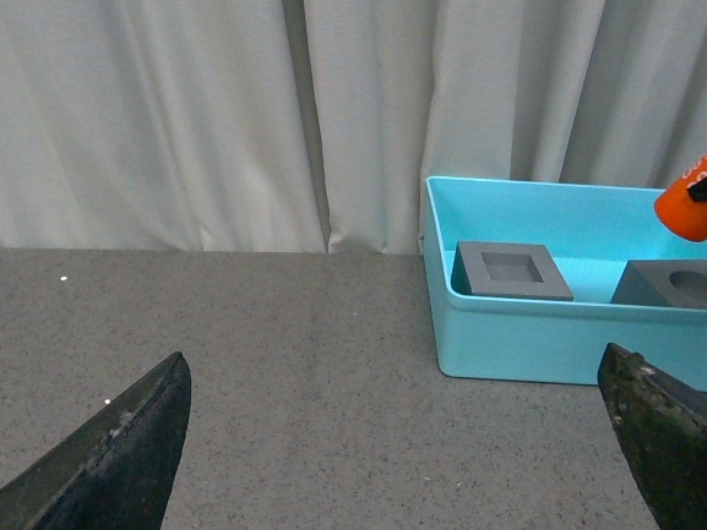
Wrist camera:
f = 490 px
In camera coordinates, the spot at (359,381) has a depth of 451 millimeters.
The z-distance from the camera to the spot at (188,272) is 589 millimeters.
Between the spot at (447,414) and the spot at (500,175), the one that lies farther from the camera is the spot at (500,175).
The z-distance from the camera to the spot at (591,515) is 350 millimeters.
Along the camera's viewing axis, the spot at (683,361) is 429 millimeters out.
